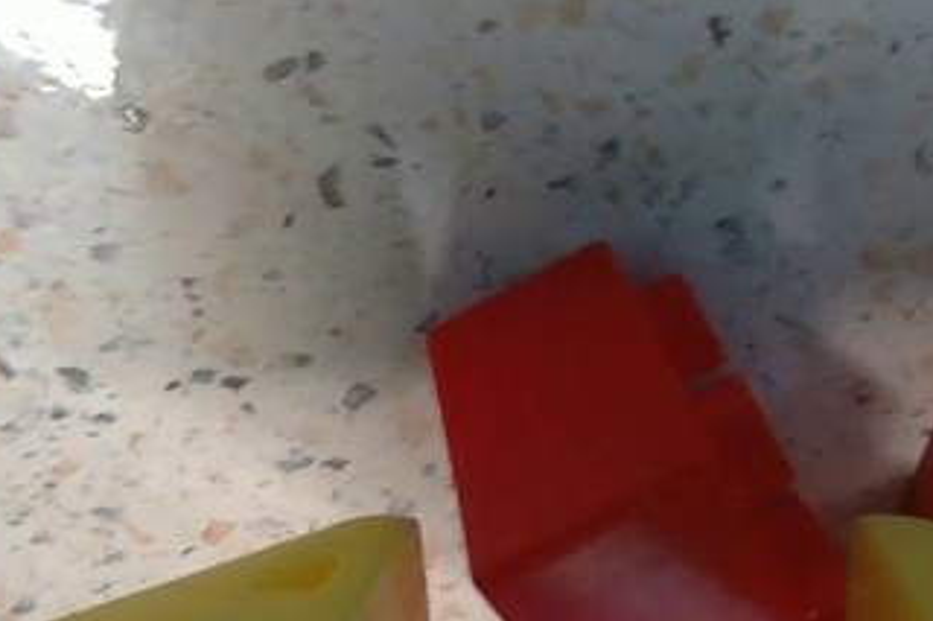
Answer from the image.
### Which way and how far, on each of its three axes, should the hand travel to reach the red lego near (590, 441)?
left: 0.3 centimetres / up: 1.5 centimetres / back: 0.2 centimetres

